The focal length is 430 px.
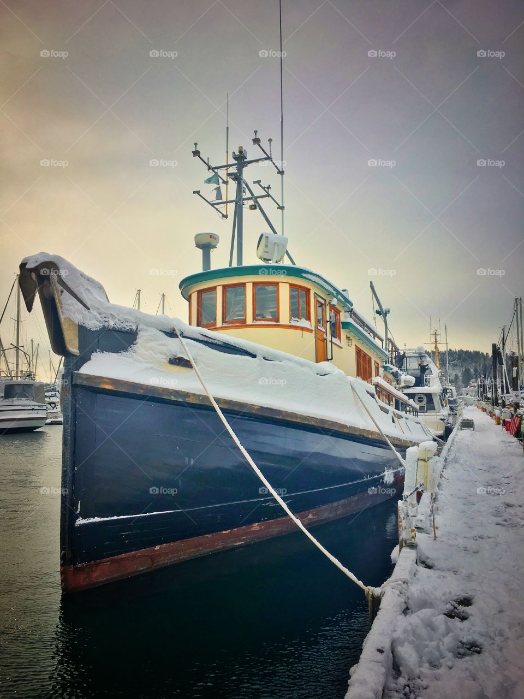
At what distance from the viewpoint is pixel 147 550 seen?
507cm

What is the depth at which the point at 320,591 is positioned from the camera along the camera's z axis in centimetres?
527

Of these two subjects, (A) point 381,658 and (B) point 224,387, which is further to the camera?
(B) point 224,387

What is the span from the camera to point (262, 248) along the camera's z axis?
317 inches

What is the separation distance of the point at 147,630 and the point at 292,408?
2.99m

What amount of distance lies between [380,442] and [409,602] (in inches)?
193

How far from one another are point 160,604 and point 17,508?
7.53m

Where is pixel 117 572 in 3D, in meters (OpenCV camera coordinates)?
(-1.67, 2.58, 4.93)

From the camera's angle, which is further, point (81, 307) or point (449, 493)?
point (449, 493)

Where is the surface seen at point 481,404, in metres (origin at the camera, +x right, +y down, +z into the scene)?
(31.43, 7.87, 61.06)

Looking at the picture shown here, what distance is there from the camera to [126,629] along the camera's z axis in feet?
14.1

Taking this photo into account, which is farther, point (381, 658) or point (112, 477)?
point (112, 477)

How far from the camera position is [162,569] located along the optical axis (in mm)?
5344

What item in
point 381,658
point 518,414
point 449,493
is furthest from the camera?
point 518,414

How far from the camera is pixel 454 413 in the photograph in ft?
103

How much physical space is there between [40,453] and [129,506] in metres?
20.3

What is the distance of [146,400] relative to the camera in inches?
193

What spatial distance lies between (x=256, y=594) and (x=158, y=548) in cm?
131

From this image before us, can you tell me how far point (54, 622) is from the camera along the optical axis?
14.9 ft

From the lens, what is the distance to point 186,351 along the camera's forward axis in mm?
5023

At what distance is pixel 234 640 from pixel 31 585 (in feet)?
10.5

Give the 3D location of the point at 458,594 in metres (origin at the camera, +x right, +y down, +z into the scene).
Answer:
(1.57, 1.95, 3.40)

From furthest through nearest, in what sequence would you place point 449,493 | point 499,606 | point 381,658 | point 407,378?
point 407,378 → point 449,493 → point 499,606 → point 381,658
